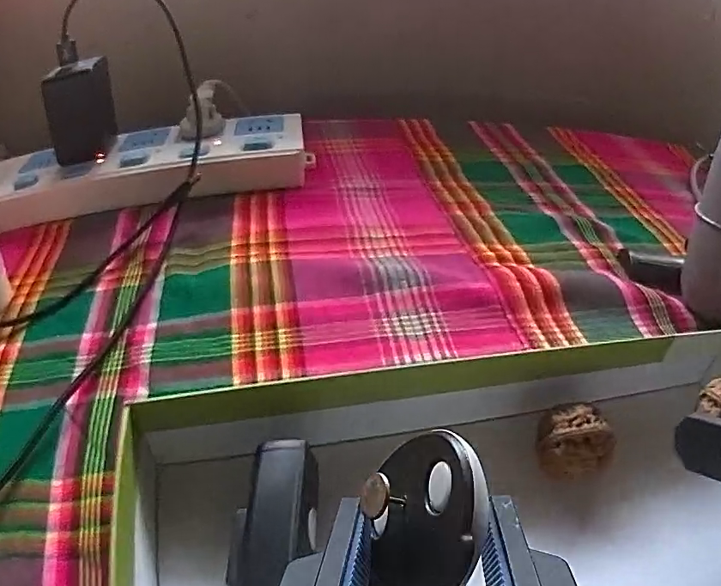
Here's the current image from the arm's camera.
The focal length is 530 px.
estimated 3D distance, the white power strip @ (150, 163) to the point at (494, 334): 23 cm
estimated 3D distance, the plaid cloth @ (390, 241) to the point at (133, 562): 21 cm
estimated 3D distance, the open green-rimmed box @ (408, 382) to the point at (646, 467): 10 cm
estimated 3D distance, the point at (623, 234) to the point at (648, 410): 15 cm
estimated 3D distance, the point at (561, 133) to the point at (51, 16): 49 cm
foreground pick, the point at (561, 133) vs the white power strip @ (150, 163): the white power strip @ (150, 163)
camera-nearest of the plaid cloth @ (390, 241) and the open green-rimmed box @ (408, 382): the open green-rimmed box
